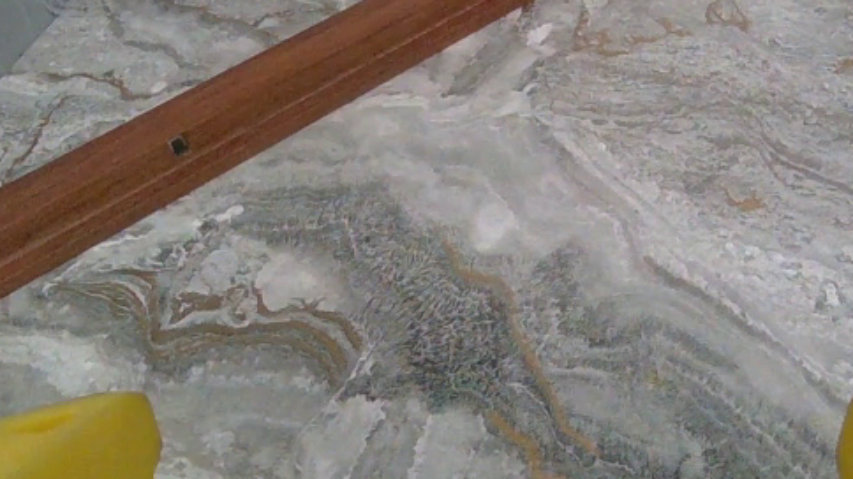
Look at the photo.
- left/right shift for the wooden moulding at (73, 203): left 4.4 inches
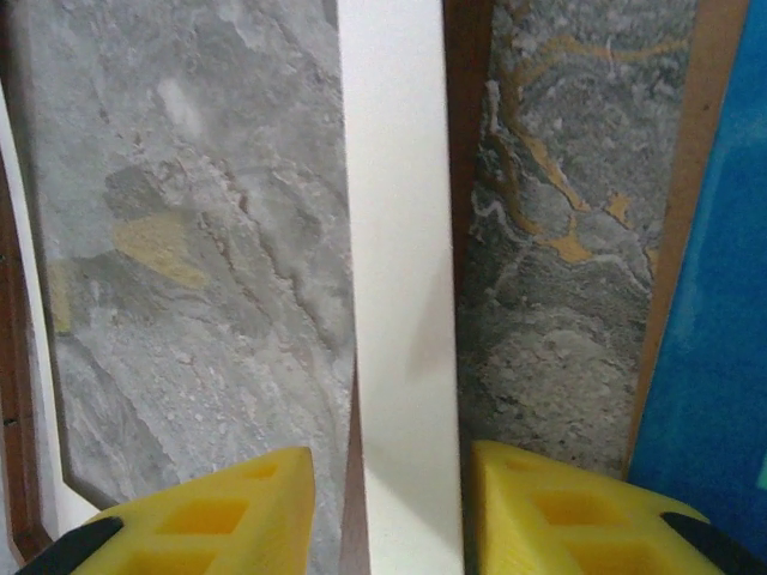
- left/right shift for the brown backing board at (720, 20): right 1.8 inches
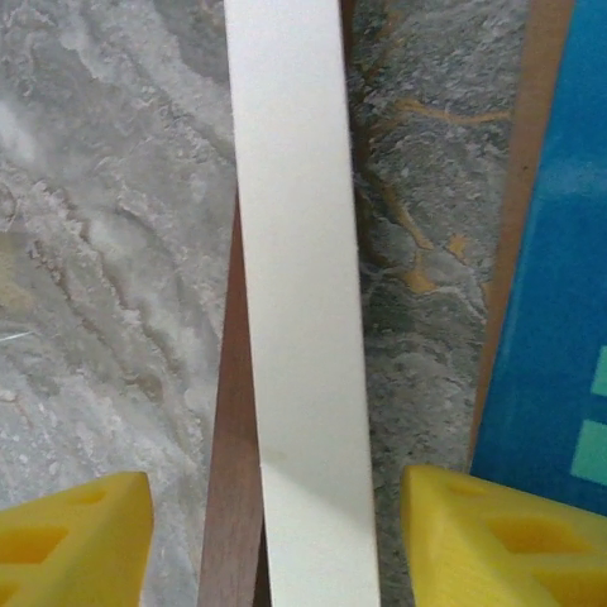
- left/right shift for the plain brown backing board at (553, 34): right 1.9 inches
